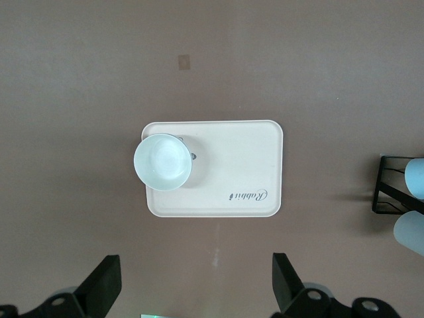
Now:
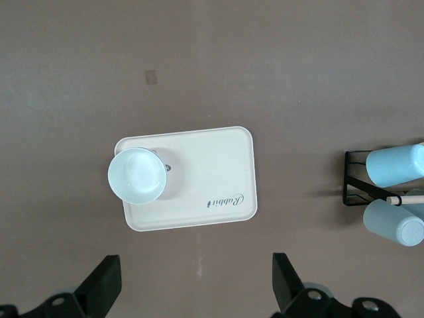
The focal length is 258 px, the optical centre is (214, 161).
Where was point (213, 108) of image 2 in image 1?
[245, 99]
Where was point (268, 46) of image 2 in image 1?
[310, 36]
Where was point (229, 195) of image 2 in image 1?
[253, 190]
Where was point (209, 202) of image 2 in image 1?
[232, 195]
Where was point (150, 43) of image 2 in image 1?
[186, 26]
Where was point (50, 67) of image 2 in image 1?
[84, 46]
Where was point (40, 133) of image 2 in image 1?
[71, 111]
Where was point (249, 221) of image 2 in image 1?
[270, 218]
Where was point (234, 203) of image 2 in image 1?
[257, 198]
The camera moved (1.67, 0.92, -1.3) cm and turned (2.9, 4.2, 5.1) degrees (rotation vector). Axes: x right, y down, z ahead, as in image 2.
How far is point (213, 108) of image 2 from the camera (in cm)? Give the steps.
In image 1: (245, 99)
Lens distortion: small
Corrected for the turn = (245, 99) rotated by (-2.9, -4.2, -5.1) degrees = (221, 111)
Shift in x = 221 - 213 = 8 px, too small to triangulate
Depth ~ 56.5 cm
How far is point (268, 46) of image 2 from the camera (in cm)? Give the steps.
In image 1: (310, 36)
Lens distortion: small
Corrected for the turn = (310, 36) rotated by (-2.9, -4.2, -5.1) degrees = (277, 48)
Shift in x = 277 - 268 = 9 px, too small to triangulate
Depth ~ 54.6 cm
